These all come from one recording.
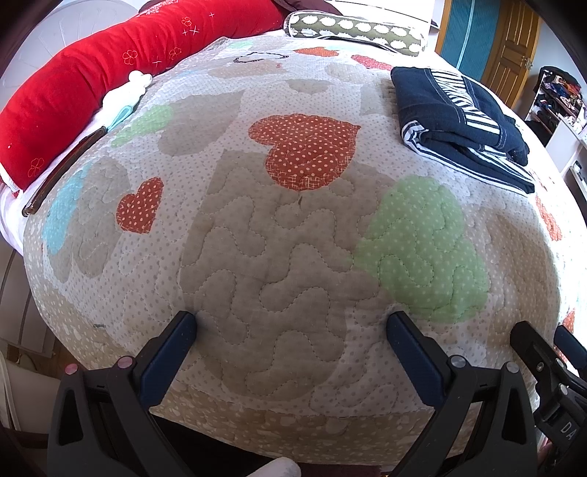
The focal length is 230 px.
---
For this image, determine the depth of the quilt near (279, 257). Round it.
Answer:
11 centimetres
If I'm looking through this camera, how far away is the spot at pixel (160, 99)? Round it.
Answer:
22 centimetres
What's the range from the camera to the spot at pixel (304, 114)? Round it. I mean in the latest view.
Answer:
17 centimetres
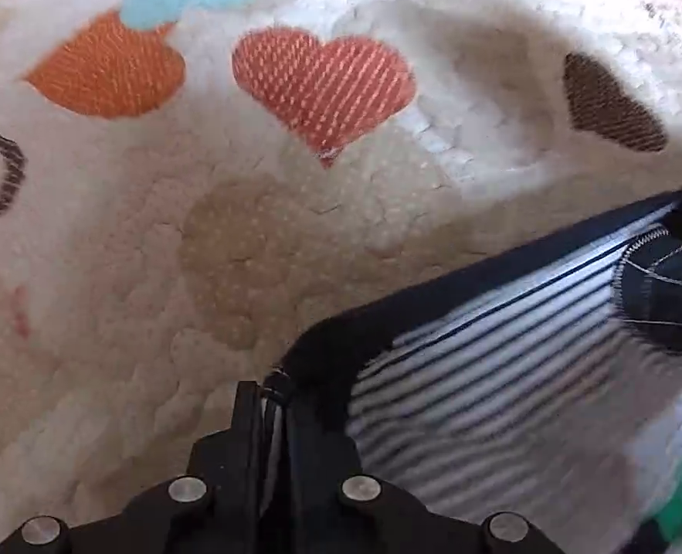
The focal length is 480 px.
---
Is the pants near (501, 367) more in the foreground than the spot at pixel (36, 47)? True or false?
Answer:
true
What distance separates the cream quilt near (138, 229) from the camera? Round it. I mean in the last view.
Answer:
17 centimetres
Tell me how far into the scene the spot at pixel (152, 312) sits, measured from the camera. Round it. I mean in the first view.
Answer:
10 centimetres
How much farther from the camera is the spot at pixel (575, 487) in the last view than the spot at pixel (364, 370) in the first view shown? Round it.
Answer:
4 centimetres
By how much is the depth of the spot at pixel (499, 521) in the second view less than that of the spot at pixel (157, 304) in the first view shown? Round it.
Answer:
3 centimetres
